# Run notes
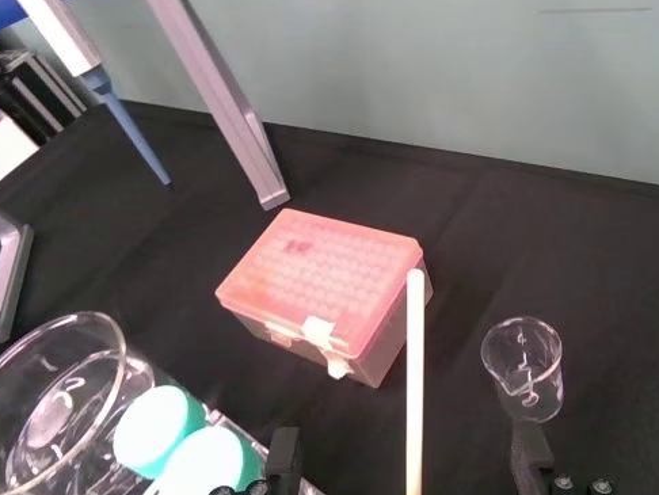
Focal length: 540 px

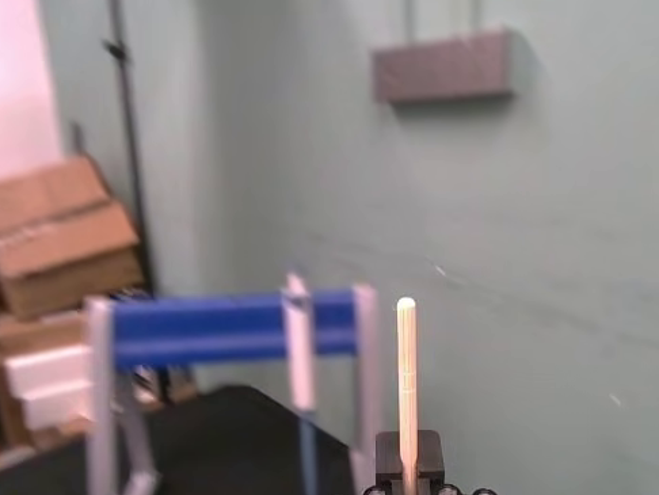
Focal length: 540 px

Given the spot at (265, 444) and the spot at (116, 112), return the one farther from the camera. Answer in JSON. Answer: {"answer": "spot at (116, 112)"}
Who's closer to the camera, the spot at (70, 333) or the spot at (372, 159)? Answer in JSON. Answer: {"answer": "spot at (372, 159)"}
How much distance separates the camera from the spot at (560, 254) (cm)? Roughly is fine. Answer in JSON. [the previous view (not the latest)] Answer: {"answer_cm": 34}
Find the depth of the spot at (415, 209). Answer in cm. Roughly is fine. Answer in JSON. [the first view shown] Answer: {"answer_cm": 42}
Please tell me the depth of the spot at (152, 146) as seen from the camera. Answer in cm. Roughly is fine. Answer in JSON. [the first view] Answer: {"answer_cm": 66}
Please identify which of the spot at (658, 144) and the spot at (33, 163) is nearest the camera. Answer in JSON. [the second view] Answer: {"answer": "spot at (658, 144)"}
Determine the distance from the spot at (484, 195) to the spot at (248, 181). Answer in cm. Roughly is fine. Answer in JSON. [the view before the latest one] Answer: {"answer_cm": 24}
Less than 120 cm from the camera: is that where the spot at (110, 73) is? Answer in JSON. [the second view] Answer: {"answer": false}
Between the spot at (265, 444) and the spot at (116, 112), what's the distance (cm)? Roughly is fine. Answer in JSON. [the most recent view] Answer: {"answer_cm": 157}
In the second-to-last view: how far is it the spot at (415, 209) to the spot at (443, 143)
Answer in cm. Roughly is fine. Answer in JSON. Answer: {"answer_cm": 48}
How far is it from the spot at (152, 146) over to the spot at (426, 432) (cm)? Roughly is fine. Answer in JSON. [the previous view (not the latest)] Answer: {"answer_cm": 50}
